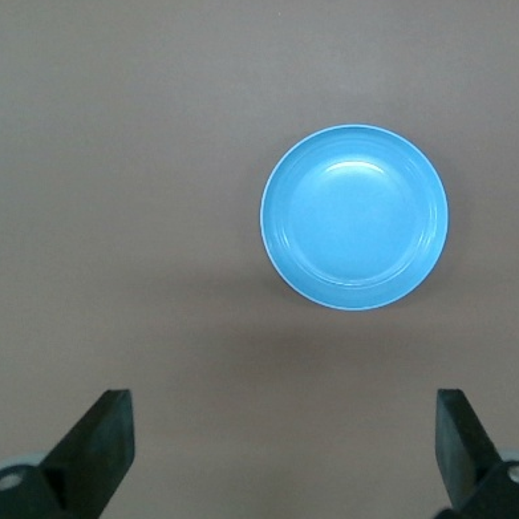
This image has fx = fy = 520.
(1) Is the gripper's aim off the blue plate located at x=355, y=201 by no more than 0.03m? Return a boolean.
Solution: False
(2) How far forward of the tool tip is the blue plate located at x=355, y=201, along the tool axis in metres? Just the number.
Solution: 0.399
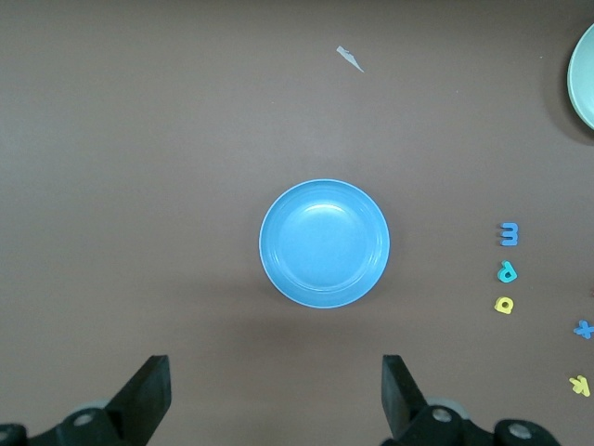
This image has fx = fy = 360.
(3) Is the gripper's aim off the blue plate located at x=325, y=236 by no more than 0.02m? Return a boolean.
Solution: False
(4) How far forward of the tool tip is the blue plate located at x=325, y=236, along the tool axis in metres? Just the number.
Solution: 0.401
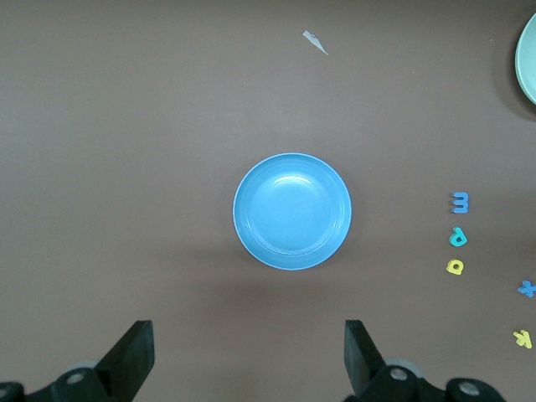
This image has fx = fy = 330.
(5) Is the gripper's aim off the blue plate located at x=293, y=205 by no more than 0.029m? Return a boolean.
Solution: False
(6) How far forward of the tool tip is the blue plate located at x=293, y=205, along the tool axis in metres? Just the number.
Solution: 0.398
